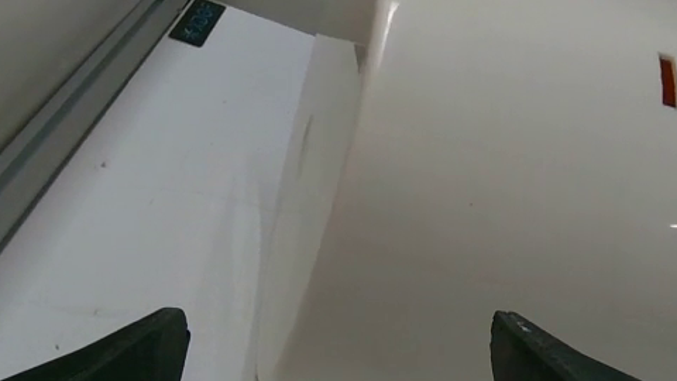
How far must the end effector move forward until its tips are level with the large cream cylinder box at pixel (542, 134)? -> 2.2 inches
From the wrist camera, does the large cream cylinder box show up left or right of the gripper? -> Right
